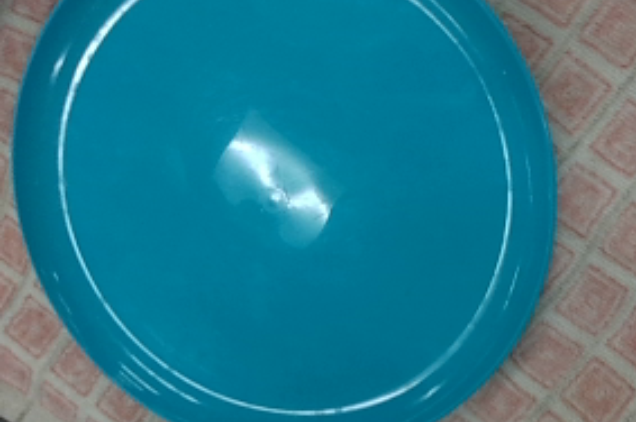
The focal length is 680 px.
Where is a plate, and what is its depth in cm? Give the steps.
Location: (286, 189)
Endpoints: (21, 219), (553, 219)
Size in pixels = 553 - 21 = 532 px
Real size: about 17.6 cm
Depth = focal length * real size / size in pixels = 680 * 17.6 / 532 = 22.5 cm
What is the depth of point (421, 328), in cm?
22.1
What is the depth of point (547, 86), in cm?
20.2
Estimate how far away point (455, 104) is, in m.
0.204
